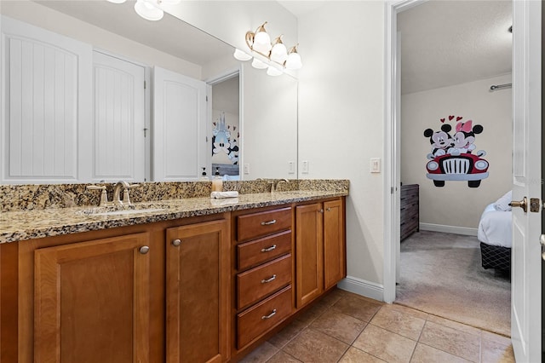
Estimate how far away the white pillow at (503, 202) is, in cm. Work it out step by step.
Edges: (509, 190), (509, 211)
Physical size ≈ 23.1 cm
Apparent size = 211 - 190 = 21 px
Focal length ≈ 270 px
Depth = focal length * physical size / apparent size = 270 * 23.1 / 21 = 297.0 cm
